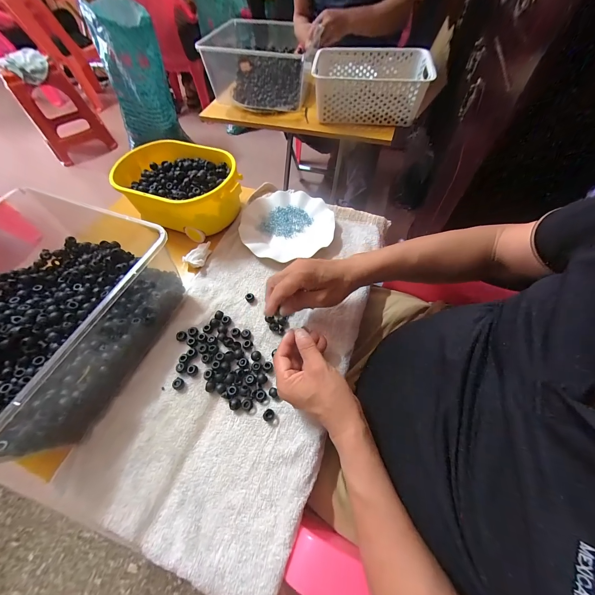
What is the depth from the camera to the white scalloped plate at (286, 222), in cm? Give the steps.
Opposite edges: (238, 227), (335, 227)
Real span parallel to the image plane ≈ 19.7 cm
Span in pixels = 335 − 238 = 97 px
Focal length ≈ 250 px
Distance = focal length × real span ÷ span in pixels = 250 × 19.7 ÷ 97 = 50.8 cm
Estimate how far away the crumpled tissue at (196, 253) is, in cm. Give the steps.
Opposite edges: (183, 262), (210, 241)
Real span parallel to the image plane ≈ 6.4 cm
Span in pixels = √((210 − 183)² + (262 − 241)²) = 34 px
Distance = focal length × real span ÷ span in pixels = 250 × 6.4 ÷ 34 = 47.1 cm
